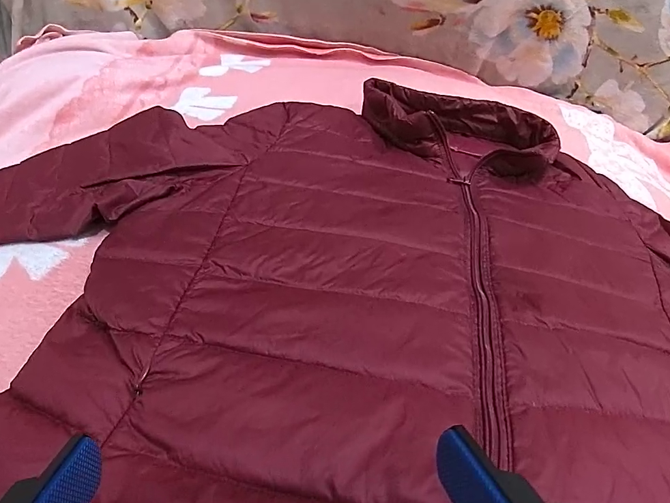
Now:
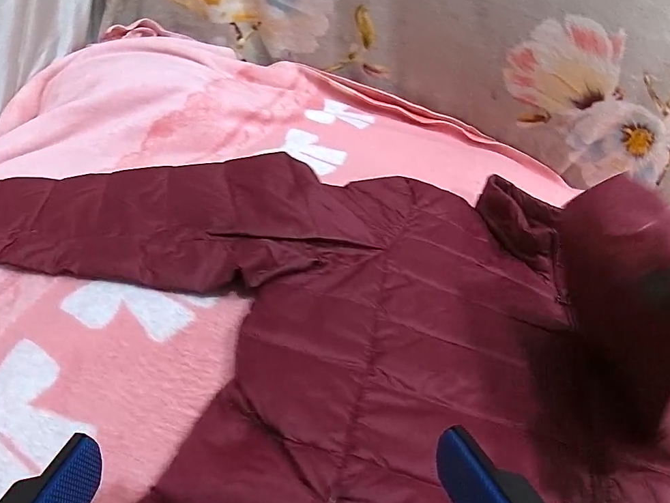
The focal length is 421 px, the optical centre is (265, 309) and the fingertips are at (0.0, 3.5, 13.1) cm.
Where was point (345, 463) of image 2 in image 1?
[161, 341]
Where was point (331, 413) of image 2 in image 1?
[156, 303]
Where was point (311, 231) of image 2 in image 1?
[170, 164]
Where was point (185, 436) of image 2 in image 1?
[40, 343]
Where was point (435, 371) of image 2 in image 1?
[275, 254]
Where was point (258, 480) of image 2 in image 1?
[82, 363]
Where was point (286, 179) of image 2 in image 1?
[153, 127]
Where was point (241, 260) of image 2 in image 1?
[101, 199]
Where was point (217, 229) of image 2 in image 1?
[89, 182]
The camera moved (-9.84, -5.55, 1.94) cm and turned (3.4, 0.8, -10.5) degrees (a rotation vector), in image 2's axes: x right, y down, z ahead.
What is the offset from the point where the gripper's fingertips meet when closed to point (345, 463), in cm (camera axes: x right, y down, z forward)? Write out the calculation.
Match in image 1: (161, 341)
Lens distortion: small
Without the rotation = (161, 341) rotated by (-3.4, -0.8, 10.5) degrees = (148, 346)
Disparity in x = 148 - 345 = -197 px
Pixels from centre = 148 - 265 = -117 px
Depth = (focal length · move right - pixels from centre · move ahead) / disparity = (421 · (-9.84) - (-117) · 1.94) / (-197) = (-4142.64 - (-226.98)) / (-197) = -3915.66 / (-197) = 19.9 cm
Right of the camera ≈ 4.0 cm
Down from the camera ≈ 7.7 cm
From the fingertips = (right, down, depth) - fingertips = (4.0, 7.7, 19.9) - (0.0, 3.5, 13.1) = (4.0, 4.2, 6.8) cm
Between the fingers? no
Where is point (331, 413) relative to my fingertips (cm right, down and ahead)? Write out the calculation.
Match in image 1: (156, 303)
Lens distortion: small
Without the rotation = (156, 303) rotated by (-3.4, -0.8, 10.5) degrees = (150, 308)
Disparity in x = 150 - 331 = -181 px
Pixels from centre = 150 - 265 = -115 px
Depth = (focal length · move right - pixels from centre · move ahead) / disparity = (421 · (-9.84) - (-115) · 1.94) / (-181) = (-4142.64 - (-223.1)) / (-181) = -3919.54 / (-181) = 21.7 cm
Right of the camera ≈ 3.5 cm
Down from the camera ≈ 5.5 cm
From the fingertips = (right, down, depth) - fingertips = (3.5, 5.5, 21.7) - (0.0, 3.5, 13.1) = (3.5, 2.0, 8.6) cm
Between the fingers? no
